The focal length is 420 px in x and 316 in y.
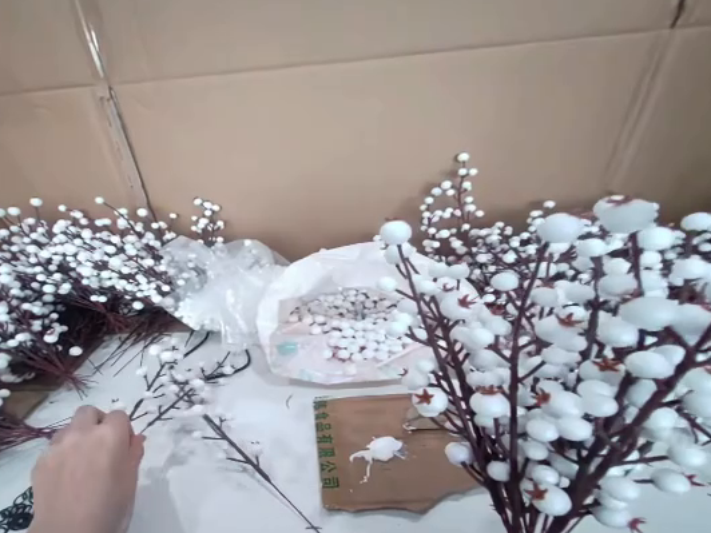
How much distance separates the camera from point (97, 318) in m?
0.57

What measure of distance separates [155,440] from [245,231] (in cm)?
45.0

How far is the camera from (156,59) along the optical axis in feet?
1.84

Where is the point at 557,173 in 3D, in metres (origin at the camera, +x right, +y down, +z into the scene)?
(0.283, -0.172, 0.697)

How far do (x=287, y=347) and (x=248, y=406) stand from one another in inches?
4.38

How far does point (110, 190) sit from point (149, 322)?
28.8cm

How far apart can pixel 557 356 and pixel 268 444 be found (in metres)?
0.30

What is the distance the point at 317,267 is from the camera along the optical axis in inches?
20.19

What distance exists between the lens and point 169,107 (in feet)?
1.98

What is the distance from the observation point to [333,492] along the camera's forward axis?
324 millimetres

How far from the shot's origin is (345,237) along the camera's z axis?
72.2cm

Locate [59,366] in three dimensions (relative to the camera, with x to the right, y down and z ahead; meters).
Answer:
(-0.363, 0.160, 0.443)

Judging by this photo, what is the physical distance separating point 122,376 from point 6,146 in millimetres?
513

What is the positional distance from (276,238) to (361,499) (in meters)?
0.53

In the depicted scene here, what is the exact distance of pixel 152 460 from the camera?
1.142 ft

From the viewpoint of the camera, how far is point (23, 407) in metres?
0.41

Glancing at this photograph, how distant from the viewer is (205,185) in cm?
66.7

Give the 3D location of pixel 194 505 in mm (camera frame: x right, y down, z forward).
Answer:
(-132, 262, 299)
